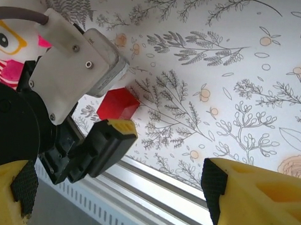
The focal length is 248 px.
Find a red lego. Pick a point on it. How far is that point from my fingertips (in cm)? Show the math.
Where the fingertips would meet: at (119, 170), depth ≈ 9.3 cm
Red lego: at (118, 103), depth ≈ 29.6 cm
Ahead = object depth - fingertip depth = 29.6 - 9.3 = 20.3 cm
Right of the fingertips ≈ 0.1 cm
Down from the fingertips ≈ -0.2 cm
Distance = sqrt(ahead^2 + right^2 + down^2) = sqrt(20.3^2 + 0.1^2 + (-0.2)^2) = 20.3 cm
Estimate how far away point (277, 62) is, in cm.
21.1
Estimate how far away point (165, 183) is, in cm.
29.6
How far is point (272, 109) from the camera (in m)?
0.216
